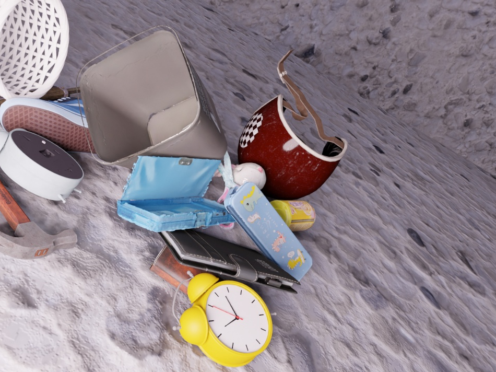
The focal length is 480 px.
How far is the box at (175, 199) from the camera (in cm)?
80.1
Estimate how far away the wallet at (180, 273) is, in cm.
73.7
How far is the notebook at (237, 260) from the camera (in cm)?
76.8
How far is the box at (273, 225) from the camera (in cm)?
85.4
